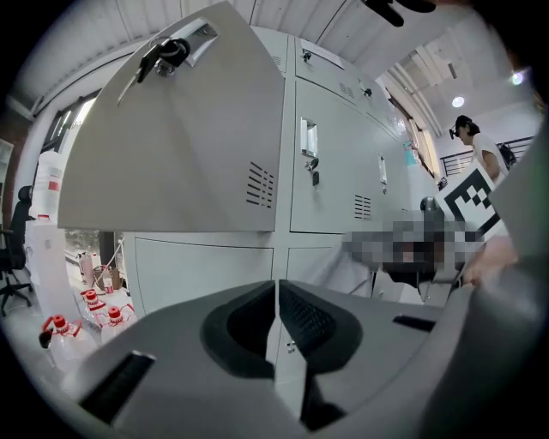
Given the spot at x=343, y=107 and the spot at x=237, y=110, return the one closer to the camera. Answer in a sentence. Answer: For the spot at x=343, y=107 versus the spot at x=237, y=110, closer to the camera is the spot at x=237, y=110.
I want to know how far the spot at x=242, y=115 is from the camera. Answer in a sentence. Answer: The estimated depth of the spot at x=242, y=115 from the camera is 0.143 m.
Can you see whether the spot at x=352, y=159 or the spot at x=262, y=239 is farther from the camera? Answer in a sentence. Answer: Measured from the camera, the farther of the spot at x=352, y=159 and the spot at x=262, y=239 is the spot at x=352, y=159.
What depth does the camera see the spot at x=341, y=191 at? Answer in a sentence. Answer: In this image, the depth of the spot at x=341, y=191 is roughly 0.284 m.
